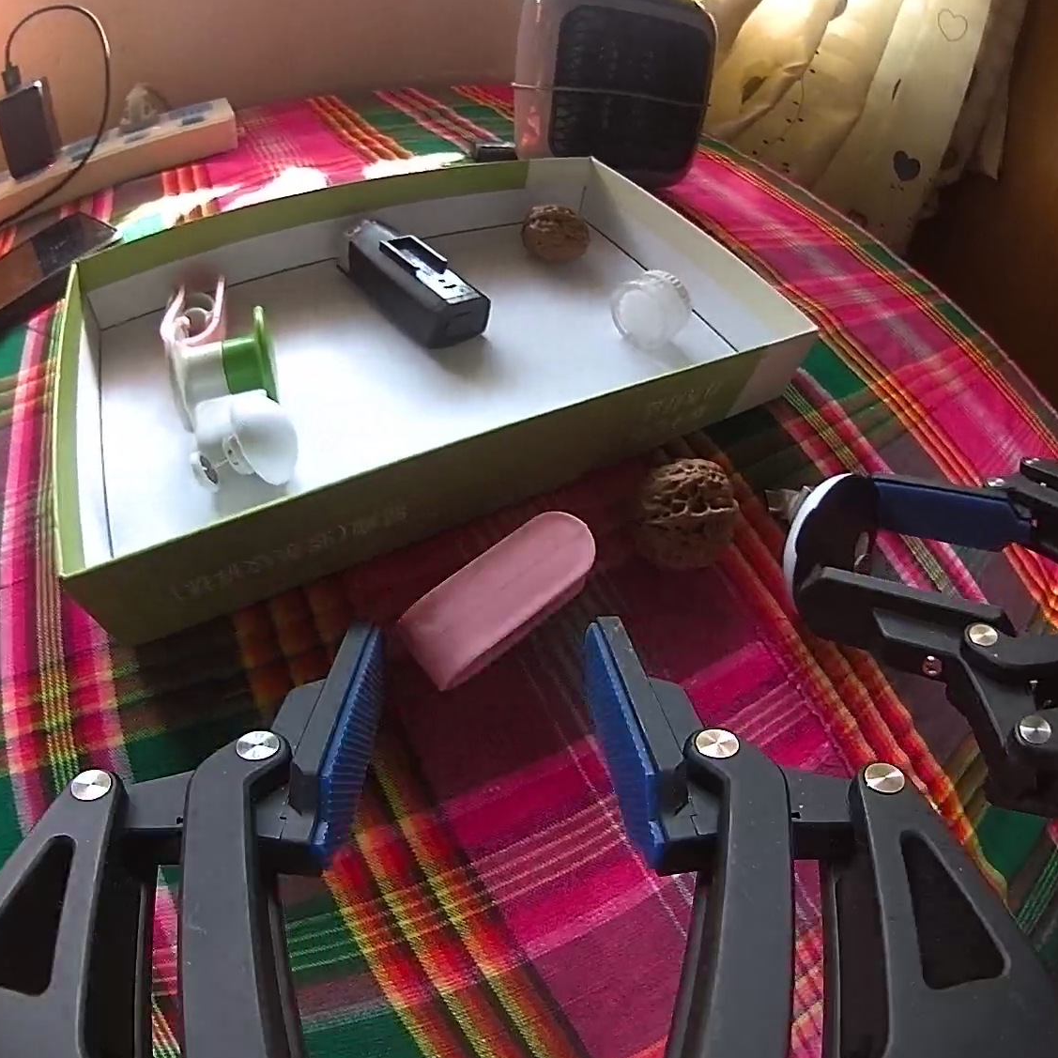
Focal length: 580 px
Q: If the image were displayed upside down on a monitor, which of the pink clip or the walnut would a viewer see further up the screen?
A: the pink clip
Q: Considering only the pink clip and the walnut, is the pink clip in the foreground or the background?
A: the foreground
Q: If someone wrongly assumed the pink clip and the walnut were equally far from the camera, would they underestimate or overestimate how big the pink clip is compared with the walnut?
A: overestimate
